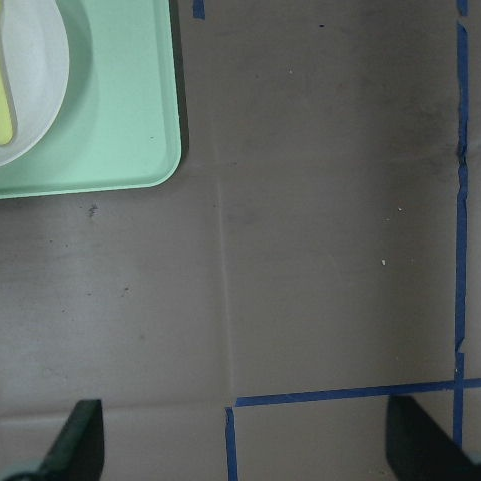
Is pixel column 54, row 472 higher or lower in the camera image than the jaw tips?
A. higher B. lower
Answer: B. lower
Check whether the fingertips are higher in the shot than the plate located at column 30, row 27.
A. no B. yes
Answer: A. no
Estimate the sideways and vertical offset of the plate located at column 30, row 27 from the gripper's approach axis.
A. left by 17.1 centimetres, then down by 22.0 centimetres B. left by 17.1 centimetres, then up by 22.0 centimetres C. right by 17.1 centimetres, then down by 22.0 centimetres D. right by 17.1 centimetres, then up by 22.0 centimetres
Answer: B. left by 17.1 centimetres, then up by 22.0 centimetres
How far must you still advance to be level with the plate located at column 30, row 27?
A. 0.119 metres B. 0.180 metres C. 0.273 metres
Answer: C. 0.273 metres
